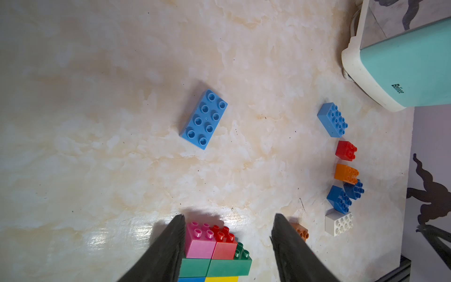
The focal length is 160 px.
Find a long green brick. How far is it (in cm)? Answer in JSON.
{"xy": [237, 266], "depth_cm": 20.1}
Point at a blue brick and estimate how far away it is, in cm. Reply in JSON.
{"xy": [199, 128], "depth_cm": 18.5}
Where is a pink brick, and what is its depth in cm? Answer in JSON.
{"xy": [199, 241], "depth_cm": 17.7}
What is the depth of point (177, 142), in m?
0.193
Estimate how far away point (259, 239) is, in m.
0.256
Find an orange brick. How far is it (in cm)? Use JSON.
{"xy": [346, 173], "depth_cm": 32.8}
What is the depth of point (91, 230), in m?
0.159
